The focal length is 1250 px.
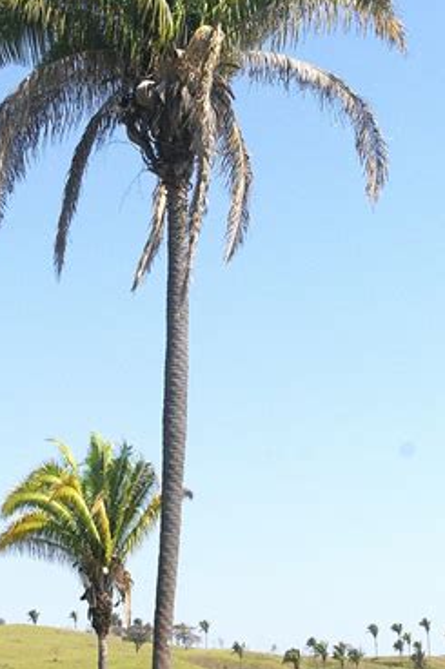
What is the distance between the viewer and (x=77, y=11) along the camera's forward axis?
1851cm

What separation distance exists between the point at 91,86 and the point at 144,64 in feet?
3.73

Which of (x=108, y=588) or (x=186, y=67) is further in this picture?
(x=108, y=588)

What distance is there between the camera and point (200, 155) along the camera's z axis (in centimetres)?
1804

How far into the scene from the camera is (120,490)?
30.6m

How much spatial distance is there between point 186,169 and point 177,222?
81 cm

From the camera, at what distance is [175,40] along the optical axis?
18263 mm

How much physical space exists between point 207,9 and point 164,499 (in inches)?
285

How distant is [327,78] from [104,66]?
3.52 meters

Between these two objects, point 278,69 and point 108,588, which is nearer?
point 278,69

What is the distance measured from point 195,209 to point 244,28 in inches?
120

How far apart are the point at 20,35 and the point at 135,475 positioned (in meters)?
13.9

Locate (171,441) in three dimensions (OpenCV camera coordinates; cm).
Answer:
(-76, 159, 1851)

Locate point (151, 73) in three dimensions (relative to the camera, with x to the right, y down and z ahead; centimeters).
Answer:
(-104, -383, 1848)

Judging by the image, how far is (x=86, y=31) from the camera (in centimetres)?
1870

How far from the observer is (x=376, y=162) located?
20372 millimetres

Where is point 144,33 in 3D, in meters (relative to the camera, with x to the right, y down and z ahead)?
(-1.14, -4.37, 18.33)

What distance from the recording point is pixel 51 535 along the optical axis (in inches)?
1196

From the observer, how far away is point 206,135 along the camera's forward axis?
1750 centimetres

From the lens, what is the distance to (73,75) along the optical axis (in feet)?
62.3
